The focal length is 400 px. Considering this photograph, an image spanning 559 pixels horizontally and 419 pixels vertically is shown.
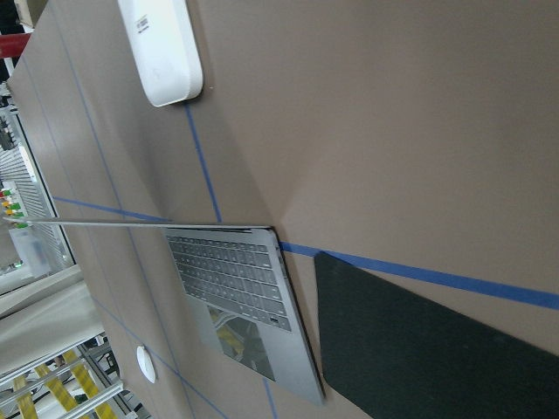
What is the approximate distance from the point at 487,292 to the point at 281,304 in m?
0.226

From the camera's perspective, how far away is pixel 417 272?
286 mm

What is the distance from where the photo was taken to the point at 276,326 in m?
0.455

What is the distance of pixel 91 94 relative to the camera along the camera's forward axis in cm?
69.4

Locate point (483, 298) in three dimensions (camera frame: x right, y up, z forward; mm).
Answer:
(128, -56, 252)

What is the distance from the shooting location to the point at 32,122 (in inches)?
47.45

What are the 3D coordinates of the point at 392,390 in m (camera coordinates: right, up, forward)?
(0.098, -0.159, 0.350)

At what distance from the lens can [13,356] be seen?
1.828 metres

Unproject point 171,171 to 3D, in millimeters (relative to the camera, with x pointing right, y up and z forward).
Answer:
(-147, 50, 547)

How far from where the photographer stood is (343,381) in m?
0.403

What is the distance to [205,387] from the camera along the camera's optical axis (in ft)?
2.541

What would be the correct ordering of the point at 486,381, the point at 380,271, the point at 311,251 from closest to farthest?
the point at 486,381 < the point at 380,271 < the point at 311,251

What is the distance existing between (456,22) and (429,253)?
143 millimetres

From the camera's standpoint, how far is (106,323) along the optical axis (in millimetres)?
1435

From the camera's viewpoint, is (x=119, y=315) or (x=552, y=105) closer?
(x=552, y=105)

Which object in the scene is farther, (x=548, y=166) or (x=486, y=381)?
(x=486, y=381)

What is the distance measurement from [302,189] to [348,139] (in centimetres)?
7.4

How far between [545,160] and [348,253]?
165 mm

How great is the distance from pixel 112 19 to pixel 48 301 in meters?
1.759

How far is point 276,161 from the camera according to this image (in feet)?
1.198

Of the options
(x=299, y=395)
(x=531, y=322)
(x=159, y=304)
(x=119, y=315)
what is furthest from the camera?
(x=119, y=315)

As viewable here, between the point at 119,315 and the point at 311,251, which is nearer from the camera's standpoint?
the point at 311,251
